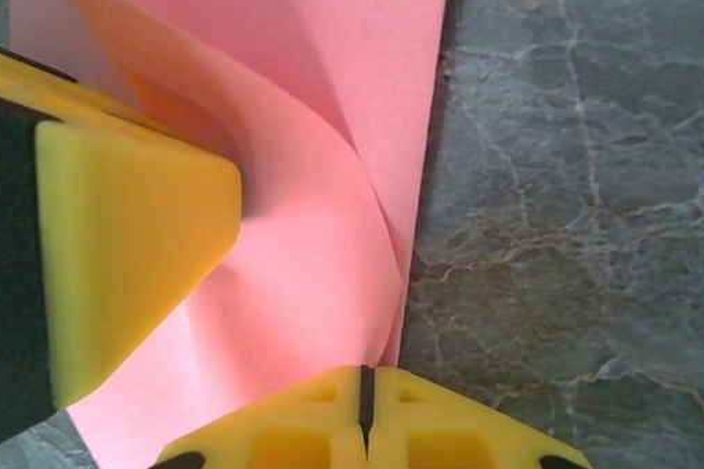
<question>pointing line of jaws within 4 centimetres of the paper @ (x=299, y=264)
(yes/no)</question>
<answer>yes</answer>
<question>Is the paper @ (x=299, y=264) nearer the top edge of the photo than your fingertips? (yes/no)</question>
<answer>yes</answer>
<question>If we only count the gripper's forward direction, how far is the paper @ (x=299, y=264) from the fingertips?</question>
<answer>0.011 metres</answer>
